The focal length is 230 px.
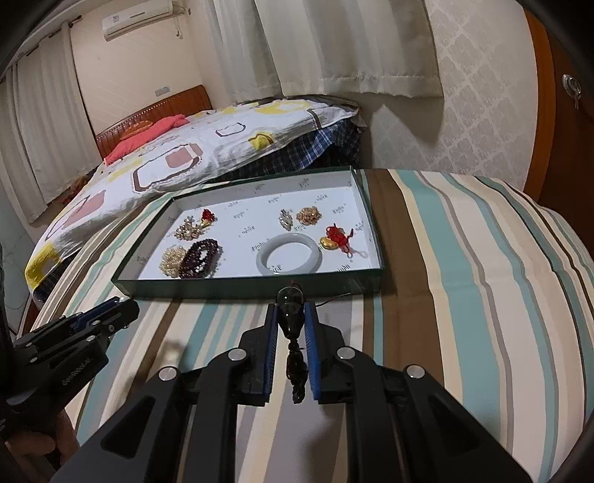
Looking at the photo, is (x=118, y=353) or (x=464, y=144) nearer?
(x=118, y=353)

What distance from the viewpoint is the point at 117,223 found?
48.0 centimetres

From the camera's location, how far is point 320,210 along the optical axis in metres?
0.311

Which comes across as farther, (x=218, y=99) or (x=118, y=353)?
(x=218, y=99)

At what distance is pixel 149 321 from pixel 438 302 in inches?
12.07

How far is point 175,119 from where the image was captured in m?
1.693

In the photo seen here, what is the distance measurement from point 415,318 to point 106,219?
763 millimetres

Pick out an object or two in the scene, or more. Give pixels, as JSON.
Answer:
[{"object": "black bead string", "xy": [291, 323]}]

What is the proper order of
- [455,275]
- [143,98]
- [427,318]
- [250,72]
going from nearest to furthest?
[427,318], [455,275], [250,72], [143,98]

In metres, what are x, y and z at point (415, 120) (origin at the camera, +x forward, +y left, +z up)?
(0.627, -0.457, 0.487)

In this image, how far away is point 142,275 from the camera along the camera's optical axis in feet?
0.934

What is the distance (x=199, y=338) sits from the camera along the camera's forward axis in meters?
0.199

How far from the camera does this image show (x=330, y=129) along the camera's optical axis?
74.8 centimetres

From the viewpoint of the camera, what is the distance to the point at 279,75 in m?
0.981

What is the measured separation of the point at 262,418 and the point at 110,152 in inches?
111.28

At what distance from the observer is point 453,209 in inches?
10.04

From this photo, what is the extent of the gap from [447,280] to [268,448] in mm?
218

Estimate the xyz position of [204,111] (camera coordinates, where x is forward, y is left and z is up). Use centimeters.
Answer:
(202.1, 93.5, 158.6)
